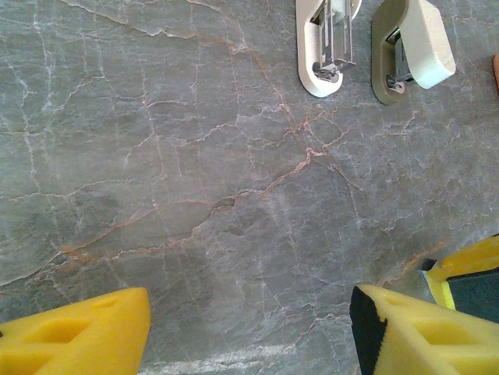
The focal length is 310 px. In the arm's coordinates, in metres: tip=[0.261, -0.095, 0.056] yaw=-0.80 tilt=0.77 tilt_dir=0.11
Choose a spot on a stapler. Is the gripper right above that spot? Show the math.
Stapler: pixel (380, 53)
Spot straight below the gripper: (195, 280)
Gap right in the picture ~ 0.119 m
Gap up in the picture ~ 0.134 m
Picture right, in the arm's axes = (cos(yaw), sin(yaw)) = (cos(-0.80), sin(-0.80)) = (0.697, -0.717)
Picture up, in the arm's axes = (-sin(yaw), cos(yaw)) = (0.717, 0.697)
Move = gap right * picture right + gap up * picture up = 0.119 * (0.697, -0.717) + 0.134 * (0.717, 0.697) = (0.179, 0.008) m
New position = tip + move = (0.261, -0.095) + (0.179, 0.008) = (0.440, -0.087) m
Length of the move = sqrt(0.179**2 + 0.008**2) = 0.179 m
Lined up (within 0.02 m)? 0.179 >= 0.02, so no
